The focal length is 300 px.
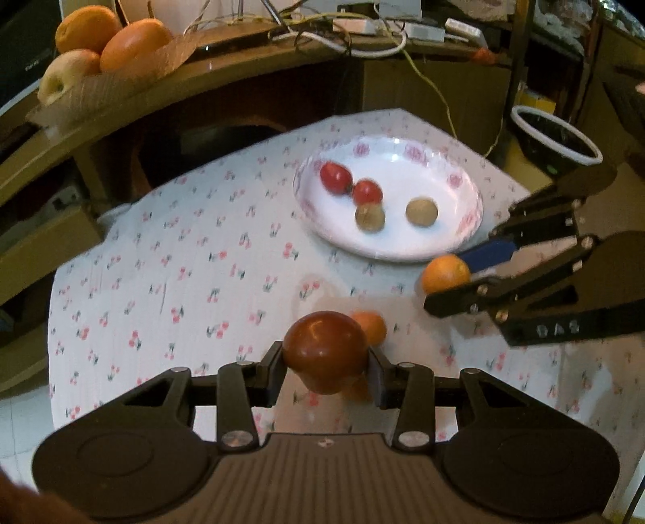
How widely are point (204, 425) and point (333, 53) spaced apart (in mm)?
428

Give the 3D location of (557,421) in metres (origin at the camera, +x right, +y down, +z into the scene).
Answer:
(0.059, 0.036, 0.053)

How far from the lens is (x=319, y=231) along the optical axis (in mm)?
232

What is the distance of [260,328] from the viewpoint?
0.220 meters

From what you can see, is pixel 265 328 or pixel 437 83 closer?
pixel 265 328

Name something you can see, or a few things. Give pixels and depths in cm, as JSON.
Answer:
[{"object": "tomato", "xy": [325, 350], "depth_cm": 12.7}]

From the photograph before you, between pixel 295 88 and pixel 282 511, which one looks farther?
pixel 295 88

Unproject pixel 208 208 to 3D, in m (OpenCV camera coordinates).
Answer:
(-0.126, -0.077, 0.301)

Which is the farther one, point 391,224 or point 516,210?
point 391,224

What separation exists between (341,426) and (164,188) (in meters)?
0.333

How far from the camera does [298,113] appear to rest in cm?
43.8

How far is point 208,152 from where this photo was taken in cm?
40.7

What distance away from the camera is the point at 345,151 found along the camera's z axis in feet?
1.018

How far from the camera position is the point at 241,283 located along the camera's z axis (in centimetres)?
24.4

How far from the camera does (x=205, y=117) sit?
360 millimetres

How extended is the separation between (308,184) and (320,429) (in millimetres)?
214

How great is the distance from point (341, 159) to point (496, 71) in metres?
0.499

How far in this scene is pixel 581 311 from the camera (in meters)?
0.081
